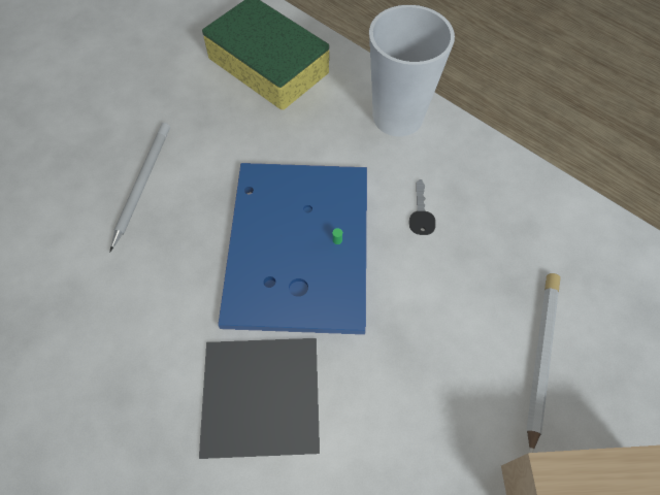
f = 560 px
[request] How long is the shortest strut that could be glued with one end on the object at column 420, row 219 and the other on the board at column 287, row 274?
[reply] 3.7 cm.
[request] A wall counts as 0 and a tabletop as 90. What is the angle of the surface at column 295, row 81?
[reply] 1 degree.
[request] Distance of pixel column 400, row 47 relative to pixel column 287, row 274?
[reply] 22.7 cm.
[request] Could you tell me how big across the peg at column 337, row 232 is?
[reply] 0.8 cm.
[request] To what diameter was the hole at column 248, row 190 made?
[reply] 0.8 cm.
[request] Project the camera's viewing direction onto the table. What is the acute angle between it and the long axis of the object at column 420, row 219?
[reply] 2 degrees.
